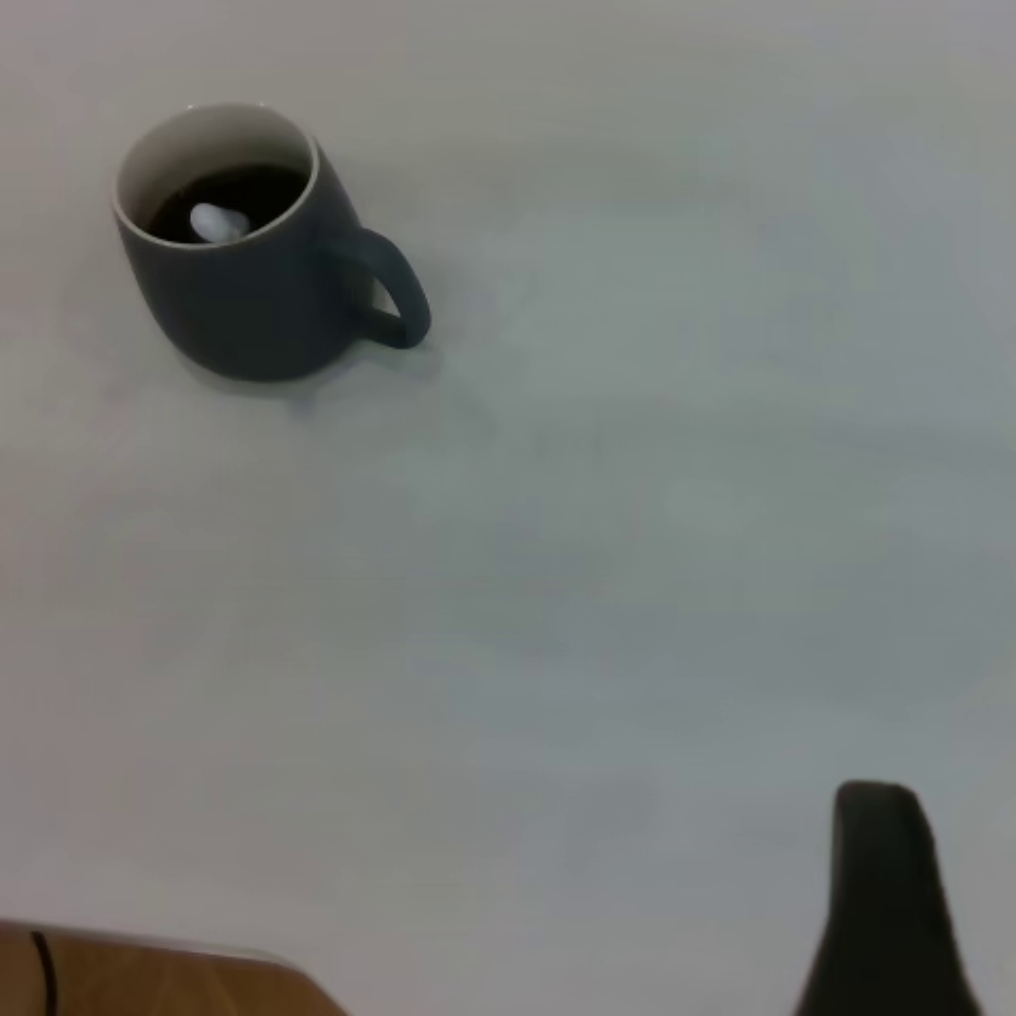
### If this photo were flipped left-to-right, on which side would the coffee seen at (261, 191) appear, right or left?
right

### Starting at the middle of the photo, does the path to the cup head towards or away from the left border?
towards

